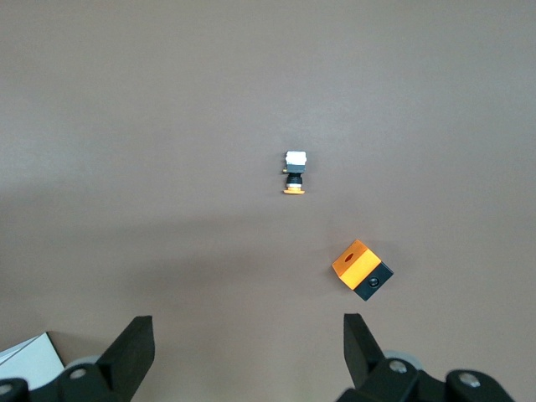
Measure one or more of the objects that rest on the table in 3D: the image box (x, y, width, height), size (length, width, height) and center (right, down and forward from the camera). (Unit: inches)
1. orange and black block: [332, 240, 61, 61]; [2.9, 2.7, 3.0]; [6.5, 4.7, 23.3] in

